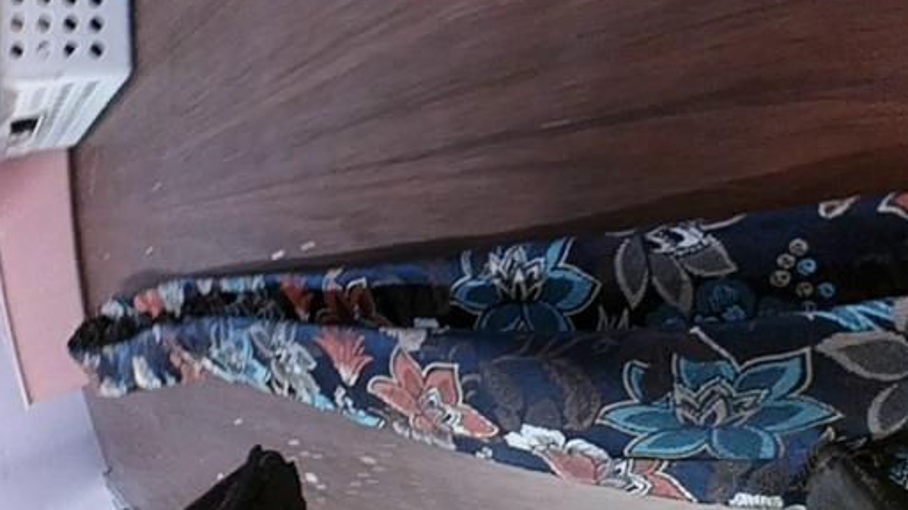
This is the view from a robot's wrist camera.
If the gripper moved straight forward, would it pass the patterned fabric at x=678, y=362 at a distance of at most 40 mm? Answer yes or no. Yes
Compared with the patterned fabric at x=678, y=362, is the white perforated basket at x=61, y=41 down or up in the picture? Up
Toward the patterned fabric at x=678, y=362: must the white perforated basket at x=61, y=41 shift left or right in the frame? Right
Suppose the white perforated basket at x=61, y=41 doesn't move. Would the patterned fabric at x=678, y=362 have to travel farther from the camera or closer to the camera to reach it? Farther
